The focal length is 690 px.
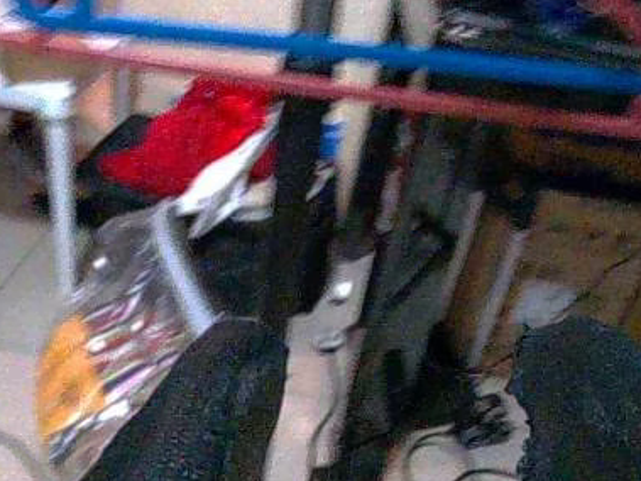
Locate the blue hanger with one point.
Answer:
(399, 53)

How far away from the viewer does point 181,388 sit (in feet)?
0.243

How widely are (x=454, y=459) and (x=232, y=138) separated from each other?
70.2cm

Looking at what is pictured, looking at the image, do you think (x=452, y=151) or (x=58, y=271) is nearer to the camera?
(x=452, y=151)

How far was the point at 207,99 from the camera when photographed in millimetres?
1349

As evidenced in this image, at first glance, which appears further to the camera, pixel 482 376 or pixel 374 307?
pixel 482 376

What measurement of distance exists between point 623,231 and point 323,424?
59.9 centimetres

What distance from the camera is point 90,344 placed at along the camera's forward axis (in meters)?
1.036

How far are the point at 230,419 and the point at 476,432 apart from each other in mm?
1116

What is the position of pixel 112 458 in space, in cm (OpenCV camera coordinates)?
(-2.0, 2.1, 6.5)

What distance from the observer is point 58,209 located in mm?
1246

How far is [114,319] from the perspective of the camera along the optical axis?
1.065 meters

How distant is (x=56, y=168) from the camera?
47.76 inches

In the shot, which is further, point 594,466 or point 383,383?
point 383,383

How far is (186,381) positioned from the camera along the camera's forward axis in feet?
0.247

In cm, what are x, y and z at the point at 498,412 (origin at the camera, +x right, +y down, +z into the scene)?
(29.3, 28.5, 110.6)

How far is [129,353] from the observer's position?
102.8cm

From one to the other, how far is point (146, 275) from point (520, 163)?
2.021ft
